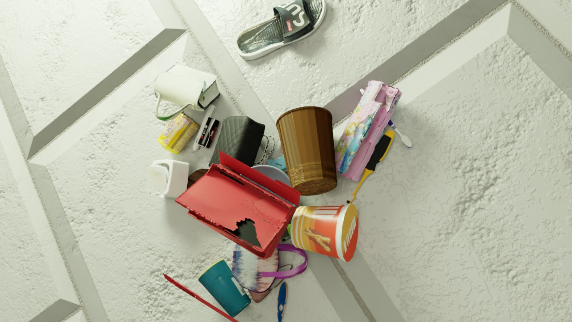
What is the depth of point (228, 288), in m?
0.937
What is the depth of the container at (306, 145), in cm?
92.6
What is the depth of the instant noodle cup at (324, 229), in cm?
91.1
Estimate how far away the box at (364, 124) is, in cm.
93.3
